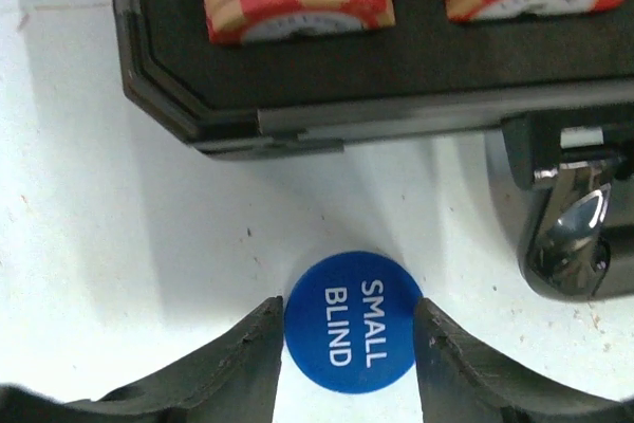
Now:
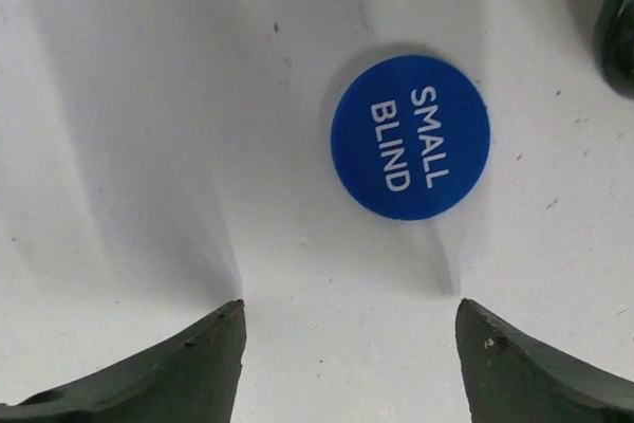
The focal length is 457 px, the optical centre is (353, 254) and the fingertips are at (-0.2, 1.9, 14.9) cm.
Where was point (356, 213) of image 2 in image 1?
[301, 381]
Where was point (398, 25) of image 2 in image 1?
[351, 225]
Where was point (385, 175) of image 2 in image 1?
[329, 350]
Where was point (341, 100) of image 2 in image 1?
[297, 283]
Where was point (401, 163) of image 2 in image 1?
[345, 342]
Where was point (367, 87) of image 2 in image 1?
[322, 274]
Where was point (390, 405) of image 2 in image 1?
out of view
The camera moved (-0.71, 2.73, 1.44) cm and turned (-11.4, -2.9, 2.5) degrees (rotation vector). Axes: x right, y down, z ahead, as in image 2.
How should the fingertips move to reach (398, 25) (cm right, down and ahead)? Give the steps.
Same point in image 1: (351, 225)
Lens distortion: small
Without the rotation = (351, 225) rotated by (11.4, 2.9, -2.5) degrees = (371, 131)
Parallax in y = 131 - 25 = 106 px
Pixels from centre = 131 - 254 = -123 px
Depth = (focal length × move down - pixels from centre × move ahead) / parallax = (457 × 2.73 - (-123) × 1.44) / 106 = (1247.61 - (-177.12)) / 106 = 1424.73 / 106 = 13.4 cm
Right of the camera = (x - centre x) × depth / focal length = (398 - 353) × 13.4 / 457 = 1.3 cm
Down from the camera = (y - centre y) × depth / focal length = (25 - 254) × 13.4 / 457 = -6.7 cm
Offset = (right, down, depth) - fingertips = (1.3, -6.7, 13.4) - (-0.2, 1.9, 14.9) = (1.5, -8.6, -1.5) cm
Between the fingers? no
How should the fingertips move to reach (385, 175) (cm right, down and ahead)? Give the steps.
Same point in image 1: (329, 350)
Lens distortion: small
Without the rotation = (329, 350) rotated by (11.4, 2.9, -2.5) degrees = (355, 258)
Parallax in y = 258 - 175 = 83 px
Pixels from centre = 258 - 254 = 4 px
Depth = (focal length × move down - pixels from centre × move ahead) / parallax = (457 × 2.73 - 4 × 1.44) / 83 = (1247.61 - 5.76) / 83 = 1241.85 / 83 = 15.0 cm
Right of the camera = (x - centre x) × depth / focal length = (385 - 353) × 15.0 / 457 = 1.1 cm
Down from the camera = (y - centre y) × depth / focal length = (175 - 254) × 15.0 / 457 = -2.6 cm
Offset = (right, down, depth) - fingertips = (1.1, -2.6, 15.0) - (-0.2, 1.9, 14.9) = (1.3, -4.5, 0.1) cm
Between the fingers? no
